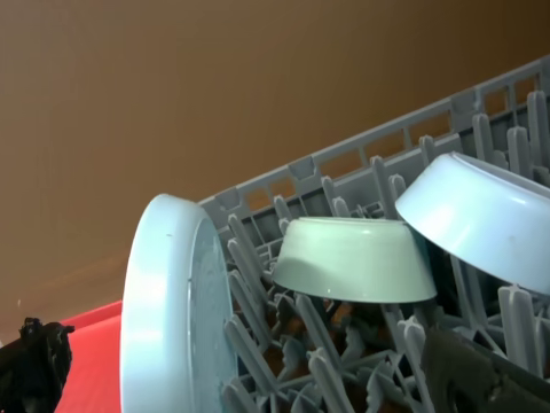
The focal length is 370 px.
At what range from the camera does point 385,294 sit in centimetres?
23.7

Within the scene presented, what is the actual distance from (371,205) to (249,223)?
0.470ft

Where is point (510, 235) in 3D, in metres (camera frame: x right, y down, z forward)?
(0.134, 0.017, 0.222)

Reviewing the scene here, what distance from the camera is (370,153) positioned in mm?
438

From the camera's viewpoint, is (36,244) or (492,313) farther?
(36,244)

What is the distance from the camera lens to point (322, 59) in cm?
53.6

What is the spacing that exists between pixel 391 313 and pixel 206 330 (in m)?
0.126

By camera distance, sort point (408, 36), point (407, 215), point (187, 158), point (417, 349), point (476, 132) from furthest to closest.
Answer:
1. point (187, 158)
2. point (408, 36)
3. point (476, 132)
4. point (407, 215)
5. point (417, 349)

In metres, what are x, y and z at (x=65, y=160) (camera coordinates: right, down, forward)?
(-0.342, -0.076, 0.581)

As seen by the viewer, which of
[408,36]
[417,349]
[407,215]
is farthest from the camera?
[408,36]

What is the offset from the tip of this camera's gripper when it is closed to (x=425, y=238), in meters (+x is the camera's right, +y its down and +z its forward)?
(0.103, -0.014, 0.150)

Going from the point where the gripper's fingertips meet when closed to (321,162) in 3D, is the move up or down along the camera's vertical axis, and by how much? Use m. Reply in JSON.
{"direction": "up", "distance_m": 0.084}

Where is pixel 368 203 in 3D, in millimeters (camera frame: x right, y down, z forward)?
(107, -3, 439)

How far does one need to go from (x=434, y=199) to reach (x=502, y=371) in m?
0.190

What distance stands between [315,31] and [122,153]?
1.135ft

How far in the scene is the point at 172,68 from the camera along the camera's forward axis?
0.531 metres

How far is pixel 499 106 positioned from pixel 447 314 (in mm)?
272

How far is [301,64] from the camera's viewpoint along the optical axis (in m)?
0.538

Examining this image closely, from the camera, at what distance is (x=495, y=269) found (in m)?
0.223

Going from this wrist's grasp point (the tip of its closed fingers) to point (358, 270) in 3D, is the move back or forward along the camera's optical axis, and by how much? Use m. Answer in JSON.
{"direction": "forward", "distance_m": 0.146}

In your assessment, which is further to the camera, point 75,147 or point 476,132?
point 75,147

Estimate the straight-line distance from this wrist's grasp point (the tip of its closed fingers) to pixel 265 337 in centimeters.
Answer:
23.8

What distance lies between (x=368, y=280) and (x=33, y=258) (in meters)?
0.660

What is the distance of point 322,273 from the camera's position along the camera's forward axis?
0.246 m

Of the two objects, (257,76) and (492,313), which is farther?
(257,76)

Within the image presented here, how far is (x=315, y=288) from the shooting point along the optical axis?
245 mm

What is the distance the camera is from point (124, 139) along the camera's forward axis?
571 millimetres
